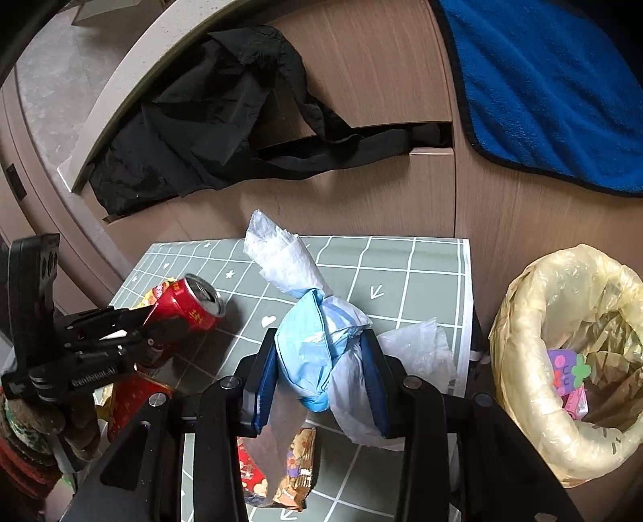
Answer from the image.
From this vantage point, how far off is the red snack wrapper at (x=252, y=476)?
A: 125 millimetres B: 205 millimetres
A
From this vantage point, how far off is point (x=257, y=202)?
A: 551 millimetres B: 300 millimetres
B
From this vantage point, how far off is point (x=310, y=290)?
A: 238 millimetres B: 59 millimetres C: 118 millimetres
C
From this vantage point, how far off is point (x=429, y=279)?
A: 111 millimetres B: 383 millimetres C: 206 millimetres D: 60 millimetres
C
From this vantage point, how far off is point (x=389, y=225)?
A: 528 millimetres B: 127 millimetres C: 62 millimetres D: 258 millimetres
D
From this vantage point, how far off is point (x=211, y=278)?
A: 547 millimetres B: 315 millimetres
B
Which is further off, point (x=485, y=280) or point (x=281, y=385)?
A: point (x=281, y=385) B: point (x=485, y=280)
B
